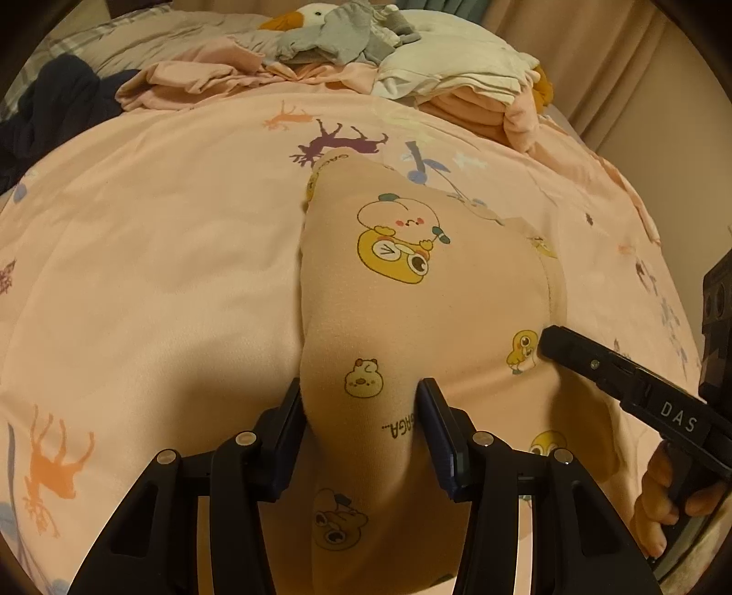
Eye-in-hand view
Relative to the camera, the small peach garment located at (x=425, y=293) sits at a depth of 11 cm.
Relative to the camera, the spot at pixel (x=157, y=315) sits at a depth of 12 cm.
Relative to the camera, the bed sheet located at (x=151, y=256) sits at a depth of 13 cm.
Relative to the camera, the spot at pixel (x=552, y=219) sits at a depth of 29 cm.
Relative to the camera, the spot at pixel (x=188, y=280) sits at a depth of 13 cm.
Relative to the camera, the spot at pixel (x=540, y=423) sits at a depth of 12 cm.
